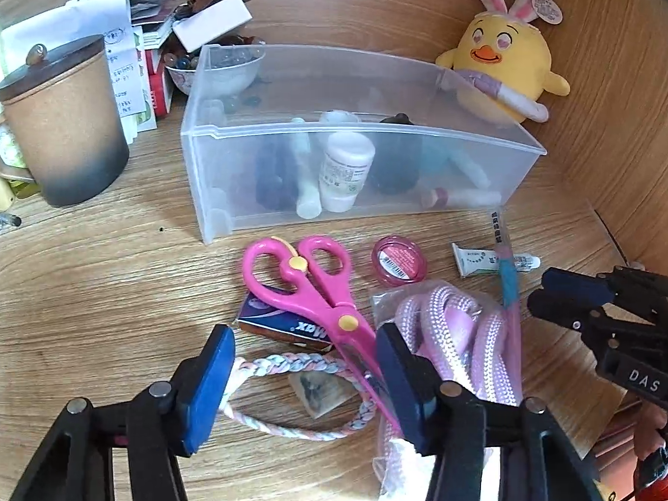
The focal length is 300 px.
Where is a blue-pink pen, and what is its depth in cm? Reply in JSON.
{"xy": [508, 276], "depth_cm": 16.0}
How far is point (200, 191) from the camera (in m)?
0.144
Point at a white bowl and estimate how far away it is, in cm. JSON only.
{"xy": [218, 70], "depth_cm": 23.0}
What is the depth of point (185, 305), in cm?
15.2
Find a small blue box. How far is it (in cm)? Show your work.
Location: (287, 325)
Edges: (240, 308), (329, 350)
Apparent size = sqrt((329 - 240)**2 + (350 - 308)**2) = 98 px
Real size ~ 4.7 cm
Distance = focal length * real size / apparent size = 300 * 4.7 / 98 = 14.4 cm
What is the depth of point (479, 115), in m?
0.236
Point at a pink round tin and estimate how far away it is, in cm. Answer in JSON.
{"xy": [400, 261], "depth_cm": 17.2}
